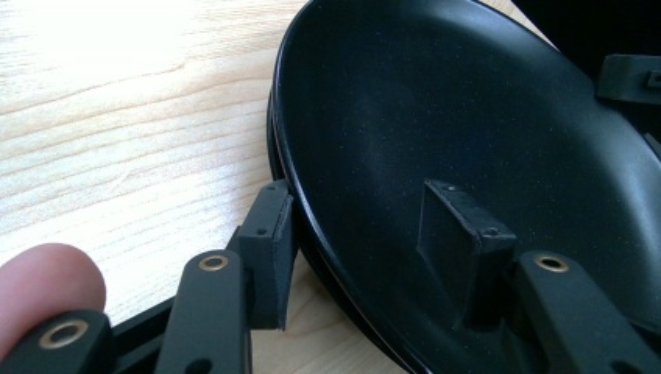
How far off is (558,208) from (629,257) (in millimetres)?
38

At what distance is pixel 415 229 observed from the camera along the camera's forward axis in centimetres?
13.9

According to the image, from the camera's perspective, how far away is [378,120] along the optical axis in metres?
0.166

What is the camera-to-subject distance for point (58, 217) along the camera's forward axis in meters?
0.115

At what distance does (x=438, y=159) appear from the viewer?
6.79 inches

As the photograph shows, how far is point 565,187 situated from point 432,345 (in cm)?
14.5

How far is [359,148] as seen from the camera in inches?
5.98

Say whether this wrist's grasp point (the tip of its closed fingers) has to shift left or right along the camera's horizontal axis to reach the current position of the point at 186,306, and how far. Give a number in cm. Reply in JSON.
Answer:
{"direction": "left", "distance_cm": 3.4}

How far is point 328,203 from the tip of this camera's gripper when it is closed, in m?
0.011

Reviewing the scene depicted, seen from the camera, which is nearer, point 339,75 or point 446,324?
point 446,324

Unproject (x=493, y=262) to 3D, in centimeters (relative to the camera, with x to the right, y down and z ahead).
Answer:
(3.4, 1.6, 7.1)

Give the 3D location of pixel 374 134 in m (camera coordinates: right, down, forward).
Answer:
(0.021, -0.025, 0.163)

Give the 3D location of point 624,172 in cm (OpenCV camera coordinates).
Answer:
(16.5, -0.8, 18.8)

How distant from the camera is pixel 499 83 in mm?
206

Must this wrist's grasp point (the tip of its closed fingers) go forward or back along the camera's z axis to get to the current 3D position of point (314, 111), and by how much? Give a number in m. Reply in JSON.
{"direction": "forward", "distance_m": 0.026}

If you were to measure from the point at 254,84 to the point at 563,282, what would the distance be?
0.504ft

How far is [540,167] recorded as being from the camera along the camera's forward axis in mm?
194

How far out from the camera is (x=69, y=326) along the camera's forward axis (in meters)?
0.053

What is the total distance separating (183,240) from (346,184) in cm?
6.5

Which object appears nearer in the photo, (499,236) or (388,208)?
(499,236)

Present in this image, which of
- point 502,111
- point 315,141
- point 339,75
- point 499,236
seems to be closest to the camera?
point 499,236

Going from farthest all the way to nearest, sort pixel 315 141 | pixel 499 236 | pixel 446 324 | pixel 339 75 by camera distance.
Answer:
pixel 339 75
pixel 315 141
pixel 446 324
pixel 499 236

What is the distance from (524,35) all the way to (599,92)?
0.178 feet

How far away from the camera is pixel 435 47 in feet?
0.648

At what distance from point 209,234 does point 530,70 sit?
0.207 meters

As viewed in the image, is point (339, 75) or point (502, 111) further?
point (502, 111)

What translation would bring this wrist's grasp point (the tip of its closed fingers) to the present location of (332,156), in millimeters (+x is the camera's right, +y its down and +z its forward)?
(-9, -20, 22)
